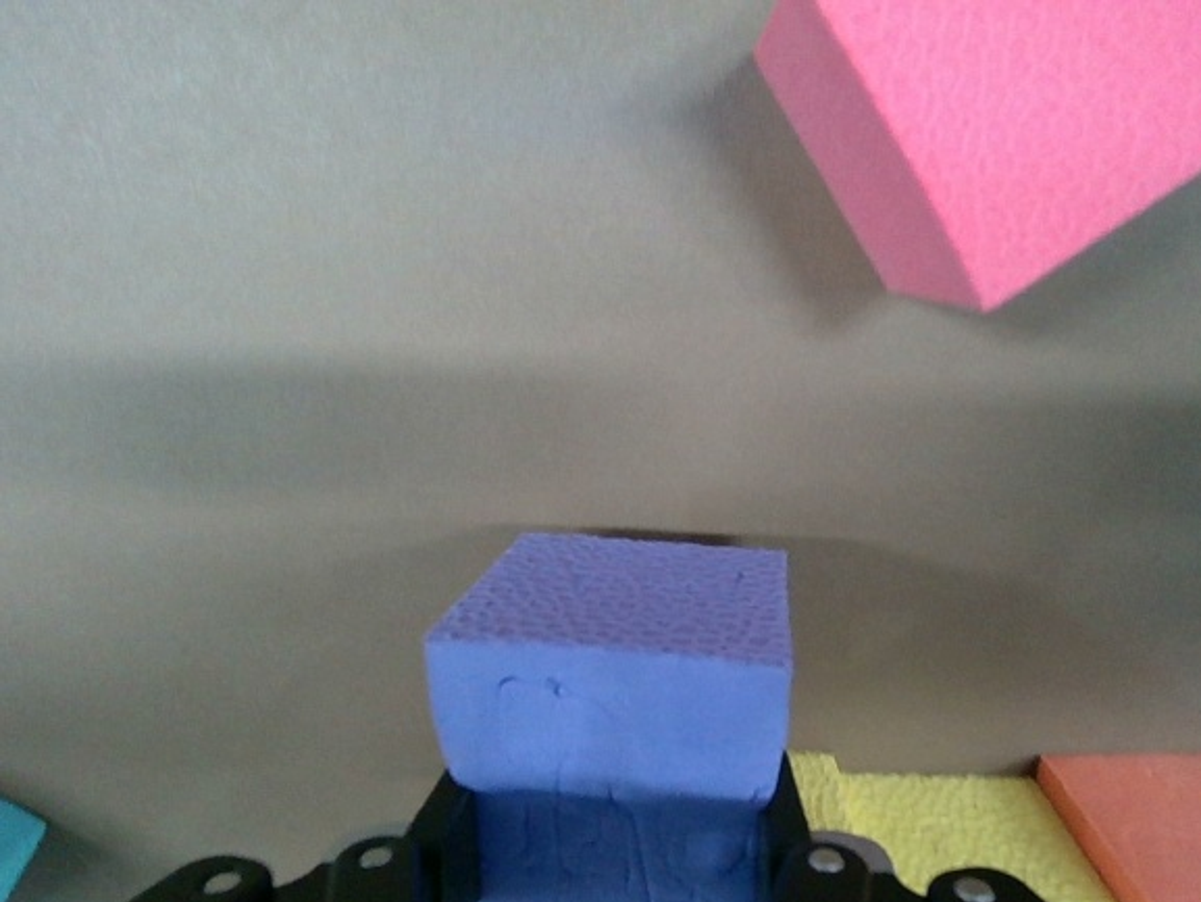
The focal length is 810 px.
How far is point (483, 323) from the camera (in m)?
0.19
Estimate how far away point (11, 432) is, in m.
0.20
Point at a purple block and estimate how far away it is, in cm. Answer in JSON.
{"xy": [604, 667], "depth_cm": 12.5}
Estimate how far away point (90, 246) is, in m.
0.18
